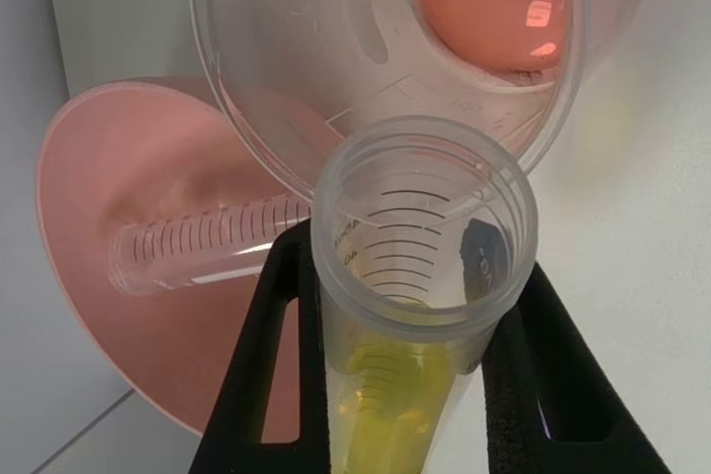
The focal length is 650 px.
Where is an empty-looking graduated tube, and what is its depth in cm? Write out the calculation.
Location: (202, 248)
Edges: (204, 212), (217, 280)
Size in pixels = √((217 − 204)² + (280 − 212)²) = 69 px
Physical size ≈ 2.7 cm
Distance = focal length × physical size ÷ size in pixels = 650 × 2.7 ÷ 69 = 25.4 cm
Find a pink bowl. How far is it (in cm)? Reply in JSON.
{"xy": [144, 160], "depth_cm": 27.2}
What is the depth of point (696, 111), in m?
0.195
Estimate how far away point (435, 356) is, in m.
0.101
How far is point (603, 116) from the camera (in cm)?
20.9
